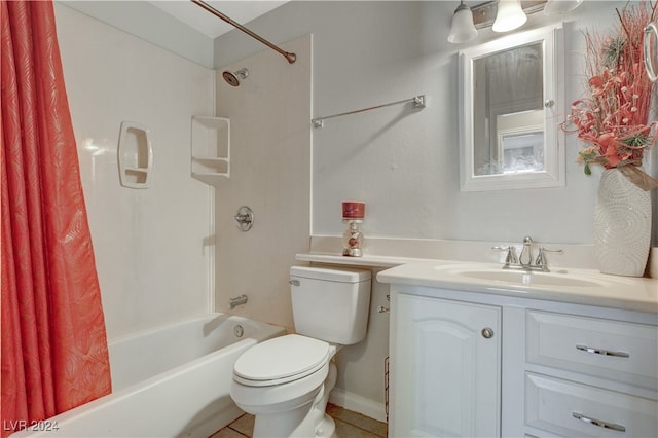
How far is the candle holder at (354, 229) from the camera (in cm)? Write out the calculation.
Opposite edges: (353, 201), (353, 257)
True size ≈ 29.6 cm
Size in pixels = 257 - 201 = 56 px
Focal length ≈ 300 px
Distance from the camera = focal length * true size / size in pixels = 300 * 29.6 / 56 = 158.6 cm
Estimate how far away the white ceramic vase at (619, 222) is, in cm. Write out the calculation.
Opposite edges: (618, 169), (613, 275)
True size ≈ 35.8 cm
Size in pixels = sqrt((618 - 613)^2 + (275 - 169)^2) = 106 px
Distance from the camera = focal length * true size / size in pixels = 300 * 35.8 / 106 = 101.3 cm
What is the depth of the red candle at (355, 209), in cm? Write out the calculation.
Opposite edges: (342, 210), (365, 210)
True size ≈ 12.4 cm
Size in pixels = 365 - 342 = 23 px
Distance from the camera = focal length * true size / size in pixels = 300 * 12.4 / 23 = 161.7 cm
